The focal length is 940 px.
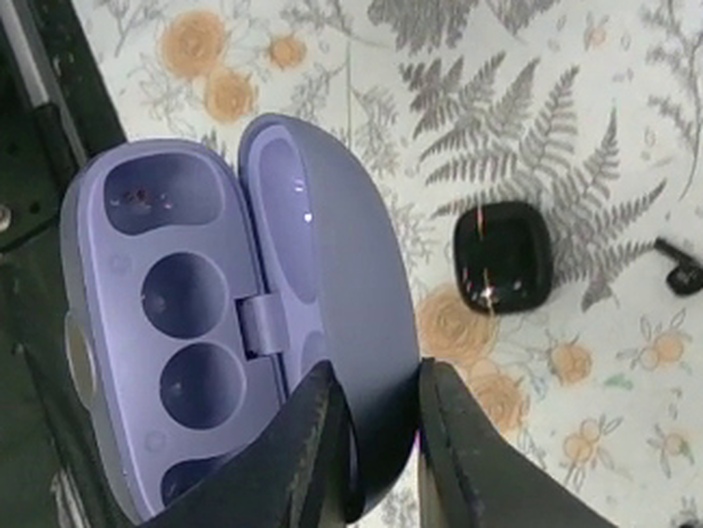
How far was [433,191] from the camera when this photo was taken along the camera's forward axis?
1.514ft

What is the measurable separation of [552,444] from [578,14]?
211 millimetres

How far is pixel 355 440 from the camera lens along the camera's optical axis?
0.435 ft

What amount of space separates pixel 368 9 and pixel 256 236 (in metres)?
0.368

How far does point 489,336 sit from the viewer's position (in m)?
0.438

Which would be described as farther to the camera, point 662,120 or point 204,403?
point 662,120

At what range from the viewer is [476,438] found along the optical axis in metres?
0.105

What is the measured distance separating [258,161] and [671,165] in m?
0.330

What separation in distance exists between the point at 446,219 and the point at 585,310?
0.080 metres

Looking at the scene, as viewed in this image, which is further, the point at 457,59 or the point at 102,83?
the point at 102,83

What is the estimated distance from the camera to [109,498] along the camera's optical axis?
470 millimetres

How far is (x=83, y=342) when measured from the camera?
0.148 m

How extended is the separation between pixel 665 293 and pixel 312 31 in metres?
0.228

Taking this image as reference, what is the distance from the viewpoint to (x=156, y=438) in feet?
0.460

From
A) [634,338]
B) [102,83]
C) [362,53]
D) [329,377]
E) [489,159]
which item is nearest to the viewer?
[329,377]

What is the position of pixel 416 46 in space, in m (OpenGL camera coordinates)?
(0.034, 0.112, -0.482)

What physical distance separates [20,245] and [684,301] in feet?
1.133

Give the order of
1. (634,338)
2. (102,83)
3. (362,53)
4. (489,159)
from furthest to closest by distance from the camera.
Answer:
1. (102,83)
2. (362,53)
3. (489,159)
4. (634,338)

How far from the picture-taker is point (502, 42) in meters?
0.469

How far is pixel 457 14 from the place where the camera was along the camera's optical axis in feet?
1.574

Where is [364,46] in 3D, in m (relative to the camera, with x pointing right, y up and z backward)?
(0.007, 0.114, -0.490)

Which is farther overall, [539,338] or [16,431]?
[16,431]

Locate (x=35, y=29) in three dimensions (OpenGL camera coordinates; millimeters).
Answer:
(-183, 136, -549)
